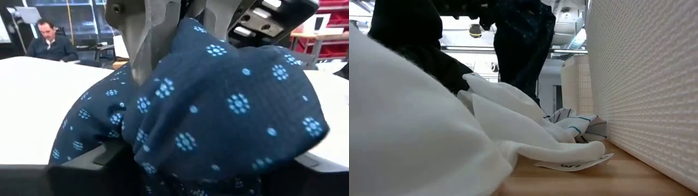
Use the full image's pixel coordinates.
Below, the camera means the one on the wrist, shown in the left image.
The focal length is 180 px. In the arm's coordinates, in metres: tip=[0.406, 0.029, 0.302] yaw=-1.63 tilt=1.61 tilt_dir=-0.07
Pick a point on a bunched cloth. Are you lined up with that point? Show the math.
Bunched cloth: at (218, 108)
Spot straight below the gripper: (192, 130)
Error right in the picture ≈ 0.008 m
Error up in the picture ≈ -0.040 m, after correcting for the viewing angle (in raw pixels, the point is above the landing spot)
Picture right, in the arm's axes = (cos(yaw), sin(yaw)) = (cos(-1.63), sin(-1.63)) = (-0.059, -0.998)
Picture up, in the arm's axes = (-sin(yaw), cos(yaw)) = (0.998, -0.059)
Move = error right × picture right + error up × picture up = 0.008 × (-0.059, -0.998) + (-0.040) × (0.998, -0.059) = (-0.040, -0.006) m
New position = tip + move = (0.406, 0.029) + (-0.040, -0.006) = (0.366, 0.023) m
Length of the move = √((-0.040)² + (-0.006)²) = 0.040 m
Lined up (within 0.02 m)? 0.040 ≥ 0.02, so no
